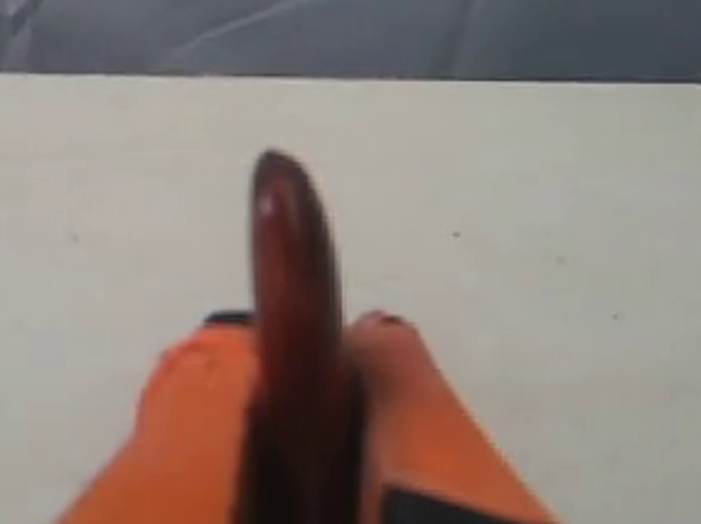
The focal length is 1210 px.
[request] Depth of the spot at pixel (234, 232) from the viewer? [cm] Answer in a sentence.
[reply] The spot at pixel (234, 232) lies at roughly 42 centimetres from the camera.
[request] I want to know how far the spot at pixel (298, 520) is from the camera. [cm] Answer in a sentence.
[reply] The spot at pixel (298, 520) lies at roughly 10 centimetres from the camera.
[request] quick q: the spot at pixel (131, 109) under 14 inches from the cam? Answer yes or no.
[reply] No
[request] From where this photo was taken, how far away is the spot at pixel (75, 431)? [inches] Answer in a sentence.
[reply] The spot at pixel (75, 431) lies at roughly 14 inches from the camera.
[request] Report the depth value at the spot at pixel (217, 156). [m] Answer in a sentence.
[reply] The spot at pixel (217, 156) appears at a camera distance of 0.45 metres.
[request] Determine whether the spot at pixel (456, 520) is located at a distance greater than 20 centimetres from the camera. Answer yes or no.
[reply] No
